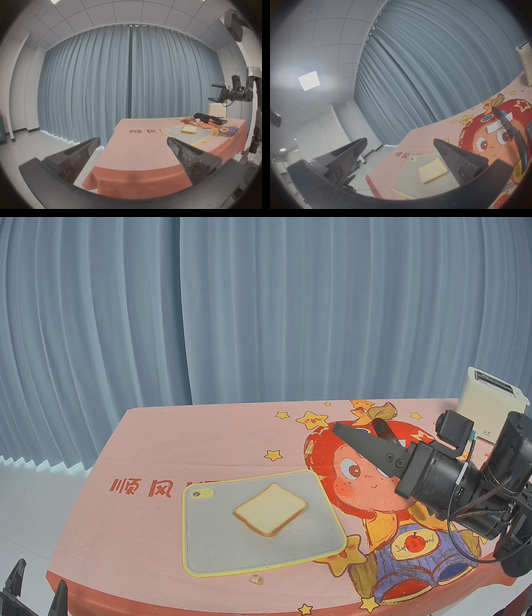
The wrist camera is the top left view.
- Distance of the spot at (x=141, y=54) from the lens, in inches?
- Its depth is about 46.4 in.
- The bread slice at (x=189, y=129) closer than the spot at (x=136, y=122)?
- yep
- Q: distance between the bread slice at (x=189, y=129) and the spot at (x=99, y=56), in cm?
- About 166.9 cm.
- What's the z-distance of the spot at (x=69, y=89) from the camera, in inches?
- Close to 46.4 in.
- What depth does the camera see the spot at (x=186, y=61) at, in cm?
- It's about 115.9 cm away.
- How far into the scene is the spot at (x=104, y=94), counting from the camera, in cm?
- It's roughly 117.8 cm from the lens.
